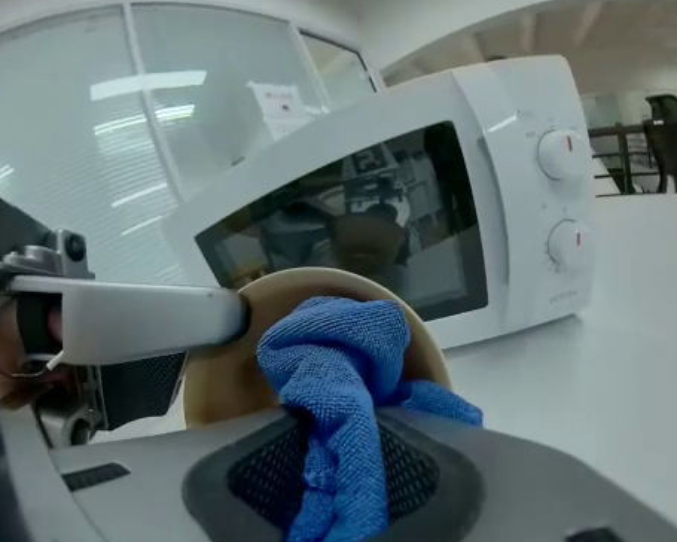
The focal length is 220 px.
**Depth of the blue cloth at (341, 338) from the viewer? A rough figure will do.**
9 centimeters.

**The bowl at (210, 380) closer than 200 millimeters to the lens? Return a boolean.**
True

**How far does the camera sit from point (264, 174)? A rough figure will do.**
19 centimeters.

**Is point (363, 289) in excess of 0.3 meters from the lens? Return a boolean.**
False

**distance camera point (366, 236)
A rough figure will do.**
19 centimeters.

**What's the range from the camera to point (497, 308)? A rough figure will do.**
19 centimeters.

